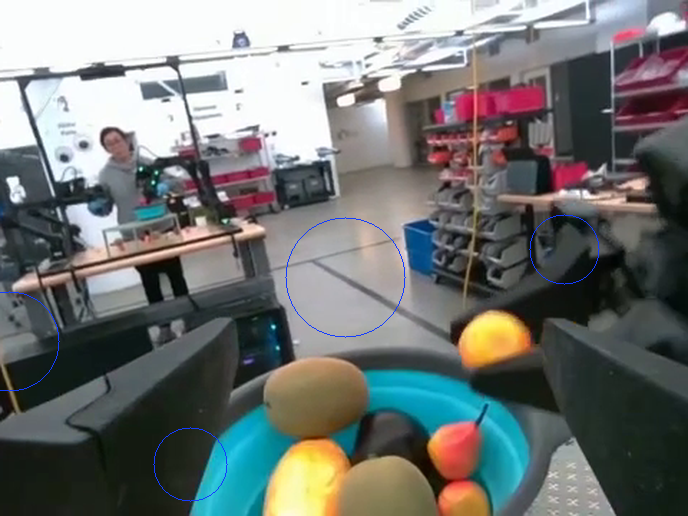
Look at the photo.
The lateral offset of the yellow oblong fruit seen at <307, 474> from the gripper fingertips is 4 centimetres to the left.
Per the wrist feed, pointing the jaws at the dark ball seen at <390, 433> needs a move down.
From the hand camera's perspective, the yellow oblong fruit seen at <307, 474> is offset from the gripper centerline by 15 centimetres down.
